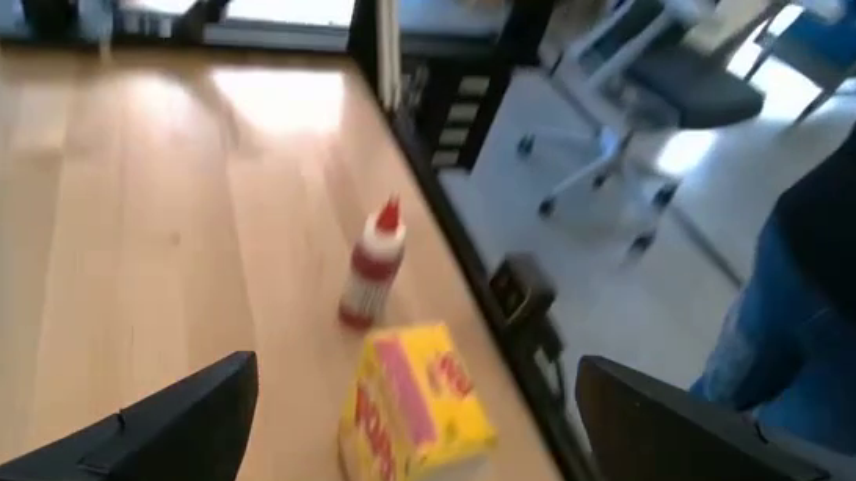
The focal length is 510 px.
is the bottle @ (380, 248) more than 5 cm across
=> no
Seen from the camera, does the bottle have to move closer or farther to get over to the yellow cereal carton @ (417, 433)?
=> closer
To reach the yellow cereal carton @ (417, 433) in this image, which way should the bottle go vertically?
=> down
